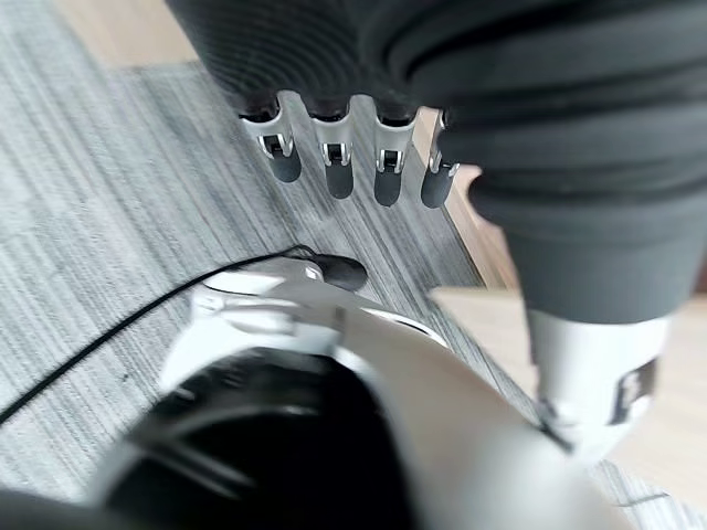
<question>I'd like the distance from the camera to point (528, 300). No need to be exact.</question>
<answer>0.06 m</answer>
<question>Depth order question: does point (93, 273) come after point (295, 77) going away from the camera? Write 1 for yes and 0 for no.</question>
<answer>1</answer>
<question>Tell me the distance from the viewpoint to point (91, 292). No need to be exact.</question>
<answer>0.56 m</answer>
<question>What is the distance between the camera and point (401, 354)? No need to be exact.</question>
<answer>0.08 m</answer>
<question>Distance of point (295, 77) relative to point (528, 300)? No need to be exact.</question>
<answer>0.07 m</answer>
